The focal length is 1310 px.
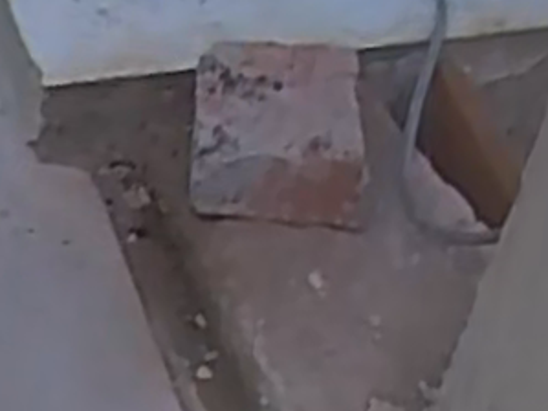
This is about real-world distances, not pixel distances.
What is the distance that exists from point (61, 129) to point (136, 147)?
0.140ft

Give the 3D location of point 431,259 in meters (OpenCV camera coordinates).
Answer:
(0.076, 0.027, 0.643)

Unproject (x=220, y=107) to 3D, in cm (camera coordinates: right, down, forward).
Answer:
(-2.7, -4.9, 65.7)

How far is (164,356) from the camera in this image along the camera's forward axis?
0.65 metres

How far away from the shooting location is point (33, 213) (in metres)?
0.70

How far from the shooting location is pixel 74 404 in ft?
2.00

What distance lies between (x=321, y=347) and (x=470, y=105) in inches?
10.13

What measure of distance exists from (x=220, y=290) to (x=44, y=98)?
6.07 inches

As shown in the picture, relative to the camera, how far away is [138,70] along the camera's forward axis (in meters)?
0.71

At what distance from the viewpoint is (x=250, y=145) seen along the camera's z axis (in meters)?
0.62

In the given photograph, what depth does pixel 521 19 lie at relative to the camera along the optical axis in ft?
2.55

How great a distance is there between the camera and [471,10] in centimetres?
77.2

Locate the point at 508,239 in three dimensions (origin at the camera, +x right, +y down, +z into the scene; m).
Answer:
(0.078, 0.011, 0.440)

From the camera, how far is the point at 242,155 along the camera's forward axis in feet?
2.05

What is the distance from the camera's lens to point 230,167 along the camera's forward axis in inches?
24.82
